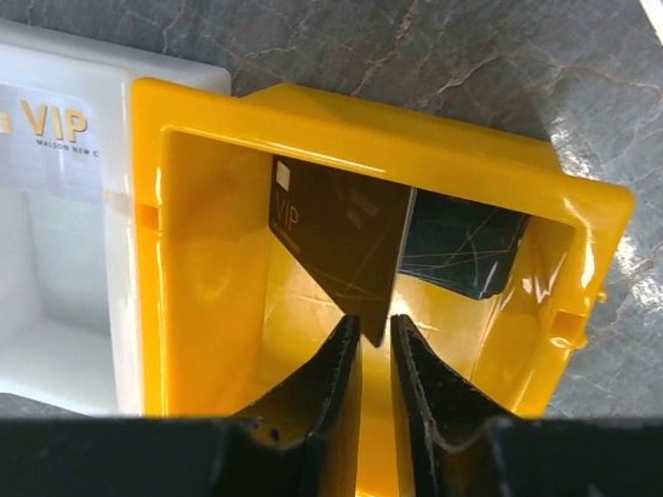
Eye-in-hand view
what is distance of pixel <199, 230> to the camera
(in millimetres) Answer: ~160mm
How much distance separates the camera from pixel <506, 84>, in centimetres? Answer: ~17.7cm
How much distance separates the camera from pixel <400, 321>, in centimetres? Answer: ~13.3cm
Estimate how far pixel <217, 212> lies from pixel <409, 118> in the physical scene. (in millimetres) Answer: ~70mm
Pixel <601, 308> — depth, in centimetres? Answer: ~19.8cm
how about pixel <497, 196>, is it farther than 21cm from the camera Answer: No
